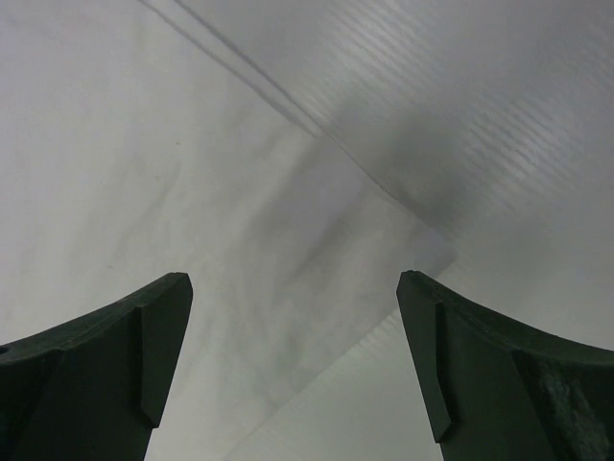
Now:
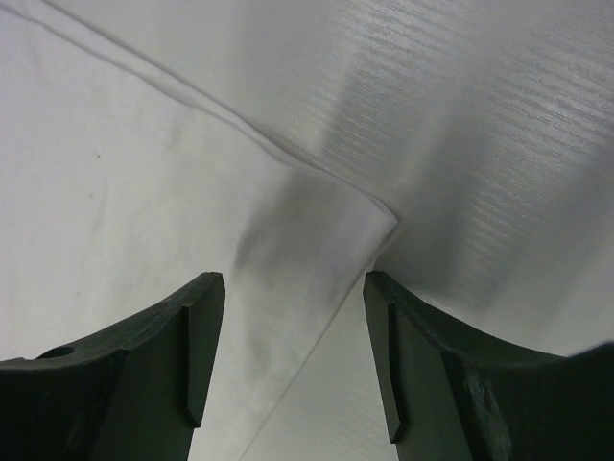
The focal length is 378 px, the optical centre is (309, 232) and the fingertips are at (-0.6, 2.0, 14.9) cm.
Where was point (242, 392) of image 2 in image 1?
[265, 380]
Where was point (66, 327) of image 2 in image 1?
[85, 299]
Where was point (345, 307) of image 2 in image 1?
[391, 315]
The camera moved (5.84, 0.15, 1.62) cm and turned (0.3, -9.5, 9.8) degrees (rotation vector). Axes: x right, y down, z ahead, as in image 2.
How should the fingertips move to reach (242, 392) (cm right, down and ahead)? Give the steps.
Same point in image 1: (265, 380)
Lens distortion: small
Without the rotation = (265, 380) rotated by (-0.3, 9.5, -9.8) degrees = (354, 382)
Shift in x = 354 − 242 = 112 px
Pixels from centre = 354 − 309 = 45 px
Depth = (focal length × move right − pixels from centre × move ahead) / shift = (378 × 5.84 − 45 × 1.62) / 112 = (2207.52 − 72.9) / 112 = 2134.62 / 112 = 19.1 cm
Right of the camera = (x − centre x) × depth / focal length = (242 − 309) × 19.1 / 378 = -3.4 cm
Down from the camera = (y − centre y) × depth / focal length = (392 − 232) × 19.1 / 378 = 8.1 cm
Offset = (right, down, depth) − fingertips = (-3.4, 8.1, 19.1) − (-0.6, 2.0, 14.9) = (-2.8, 6.1, 4.2) cm
Would the fingertips close on that exact spot? no
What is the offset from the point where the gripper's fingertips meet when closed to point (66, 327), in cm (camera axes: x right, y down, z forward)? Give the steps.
Same point in image 1: (85, 299)
Lens distortion: small
Without the rotation = (85, 299) rotated by (-0.3, 9.5, -9.8) degrees = (176, 325)
Shift in x = 176 − 66 = 110 px
Pixels from centre = 176 − 309 = -133 px
Depth = (focal length × move right − pixels from centre × move ahead) / shift = (378 × 5.84 − (-133) × 1.62) / 110 = (2207.52 − (-215.46)) / 110 = 2422.98 / 110 = 22.0 cm
Right of the camera ≈ -14.4 cm
Down from the camera ≈ 5.6 cm
Offset = (right, down, depth) − fingertips = (-14.4, 5.6, 22.0) − (-0.6, 2.0, 14.9) = (-13.8, 3.6, 7.1) cm
Would the fingertips close on that exact spot? no
